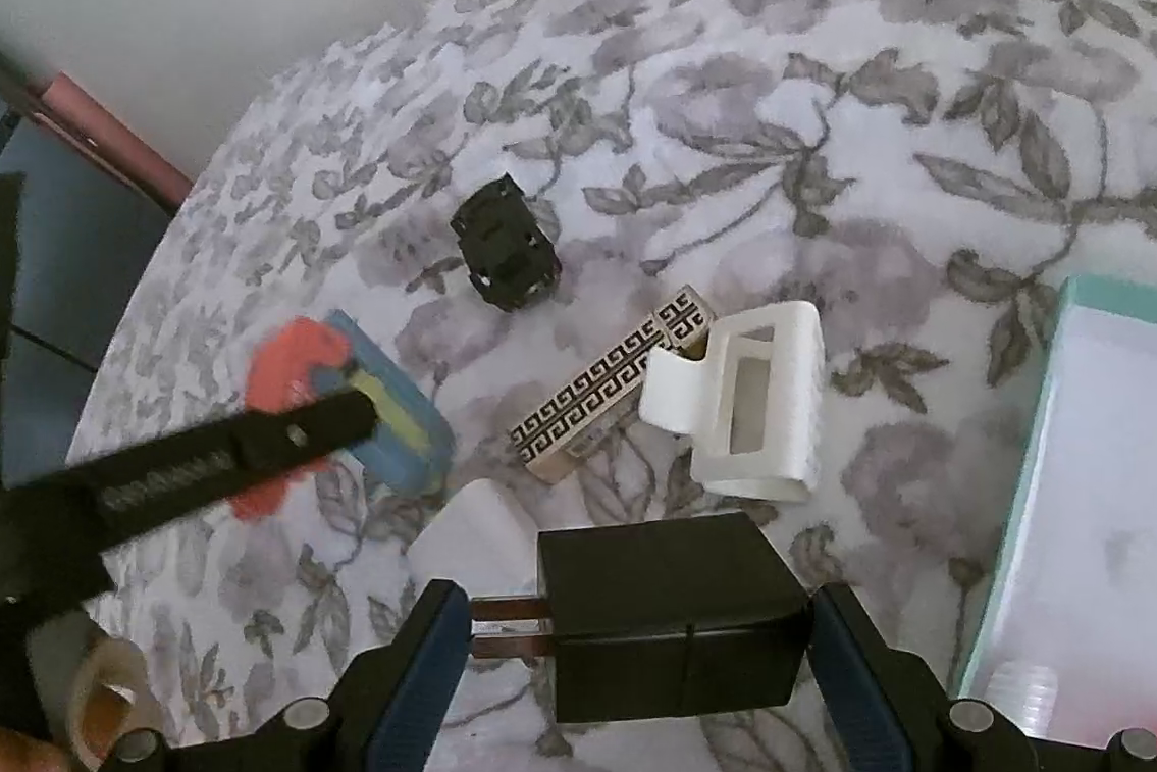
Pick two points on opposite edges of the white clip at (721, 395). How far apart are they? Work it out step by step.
Real span ≈ 5.0 cm
Opposite edges: (642, 391), (820, 402)
Span in pixels = √((820 - 642)² + (402 - 391)²) = 178 px
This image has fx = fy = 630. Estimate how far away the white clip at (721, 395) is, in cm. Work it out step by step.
Distance = focal length × real span / span in pixels = 630 × 5.0 / 178 = 17.7 cm
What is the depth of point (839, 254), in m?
0.199
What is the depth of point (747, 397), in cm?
16.7
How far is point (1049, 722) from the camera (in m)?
0.122
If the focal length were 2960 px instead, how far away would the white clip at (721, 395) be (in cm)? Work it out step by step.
Distance = focal length × real span / span in pixels = 2960 × 5.0 / 178 = 83.1 cm
